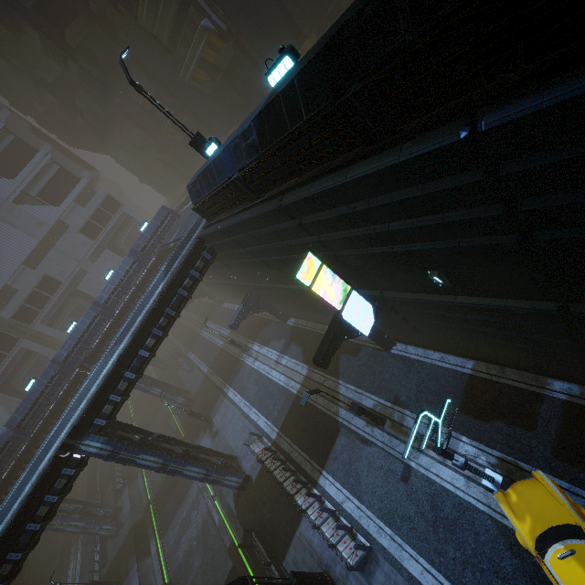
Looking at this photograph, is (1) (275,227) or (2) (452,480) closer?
(1) (275,227)

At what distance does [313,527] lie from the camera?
14320 millimetres

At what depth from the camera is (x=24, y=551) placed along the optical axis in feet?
46.5

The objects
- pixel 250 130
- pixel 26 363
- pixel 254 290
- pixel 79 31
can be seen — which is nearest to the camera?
pixel 250 130

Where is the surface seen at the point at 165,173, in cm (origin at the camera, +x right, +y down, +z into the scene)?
(-2171, -2045, 5016)

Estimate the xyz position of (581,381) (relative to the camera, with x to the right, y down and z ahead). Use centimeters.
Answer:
(1094, 337, 1106)

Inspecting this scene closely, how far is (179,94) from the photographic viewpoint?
1203 inches

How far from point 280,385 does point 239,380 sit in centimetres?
660

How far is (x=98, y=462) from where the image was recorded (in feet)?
152

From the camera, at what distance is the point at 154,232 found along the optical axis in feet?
97.3

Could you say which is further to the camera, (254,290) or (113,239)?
(113,239)

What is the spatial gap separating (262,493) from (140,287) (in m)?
21.7

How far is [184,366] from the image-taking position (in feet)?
127

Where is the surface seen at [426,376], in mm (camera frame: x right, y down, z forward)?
(7089, 4428, 15484)

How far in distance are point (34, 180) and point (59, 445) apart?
47.4m

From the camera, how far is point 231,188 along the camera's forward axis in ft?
37.7

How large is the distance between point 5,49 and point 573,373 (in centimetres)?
5629

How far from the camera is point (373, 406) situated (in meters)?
16.8

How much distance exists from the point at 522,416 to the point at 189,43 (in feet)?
108

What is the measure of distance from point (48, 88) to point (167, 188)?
21297 mm

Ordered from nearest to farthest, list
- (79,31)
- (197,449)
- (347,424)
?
1. (347,424)
2. (197,449)
3. (79,31)

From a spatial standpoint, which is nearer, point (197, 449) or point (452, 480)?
point (452, 480)

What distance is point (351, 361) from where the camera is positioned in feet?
64.7
